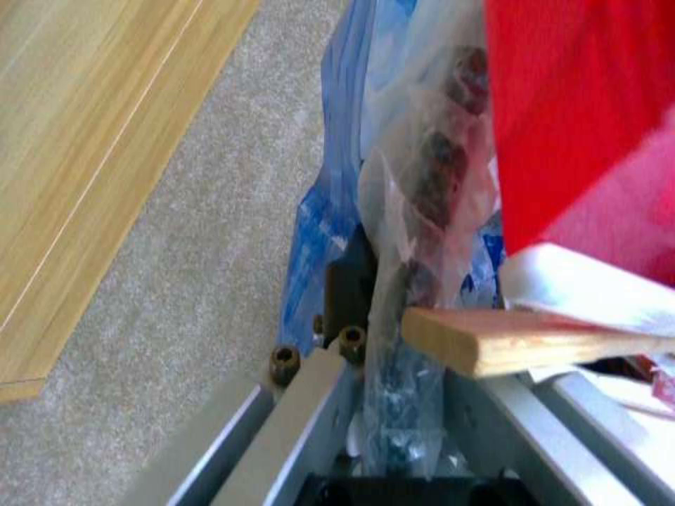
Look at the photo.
**Which is at less depth: the spot at pixel (578, 464) or the spot at pixel (216, 198)?
A. the spot at pixel (578, 464)
B. the spot at pixel (216, 198)**
A

**Which is at less depth: the spot at pixel (103, 367) or the spot at pixel (286, 107)?
A. the spot at pixel (286, 107)
B. the spot at pixel (103, 367)**
B

**Which is at less depth: the spot at pixel (477, 440) or the spot at pixel (266, 174)?
A. the spot at pixel (266, 174)
B. the spot at pixel (477, 440)**
B

**Tell me how far into the scene the spot at pixel (247, 106) sits, measured from the camera.
A. 45.9 cm
B. 27.8 cm**
A

**Straight-line distance, the spot at pixel (216, 198) to the spot at pixel (247, 106)?
A. 10.4 cm
B. 6.3 cm
C. 17.3 cm**
A

